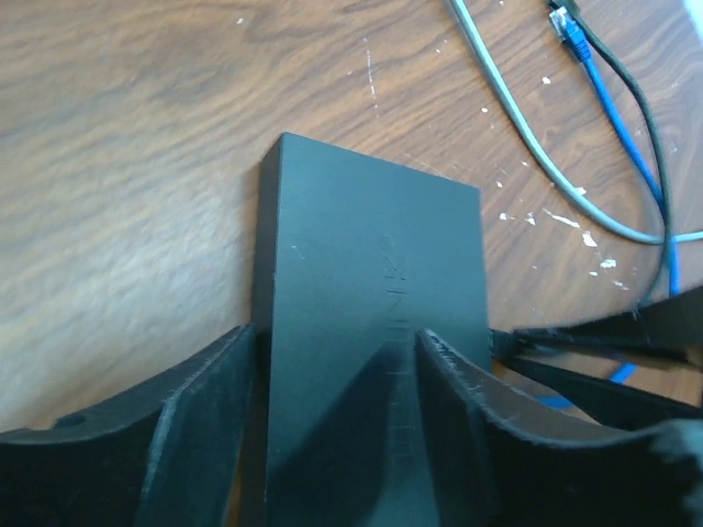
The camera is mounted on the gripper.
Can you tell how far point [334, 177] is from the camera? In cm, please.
16
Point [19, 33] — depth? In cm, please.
14
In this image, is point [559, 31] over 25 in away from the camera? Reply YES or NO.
NO
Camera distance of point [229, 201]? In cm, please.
16
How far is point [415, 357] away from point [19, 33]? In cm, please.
17
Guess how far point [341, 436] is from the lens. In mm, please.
137
